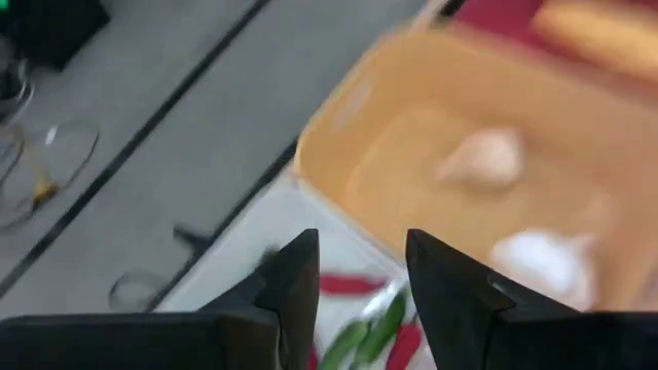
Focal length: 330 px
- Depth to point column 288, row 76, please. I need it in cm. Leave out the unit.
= 144.7
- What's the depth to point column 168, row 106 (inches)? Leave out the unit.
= 61.8
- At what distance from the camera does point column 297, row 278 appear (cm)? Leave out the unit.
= 7.3
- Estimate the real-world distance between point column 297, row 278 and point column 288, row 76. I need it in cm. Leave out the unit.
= 147.6
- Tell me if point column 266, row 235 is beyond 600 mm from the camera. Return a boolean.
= False
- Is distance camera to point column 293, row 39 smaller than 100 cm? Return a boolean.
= False
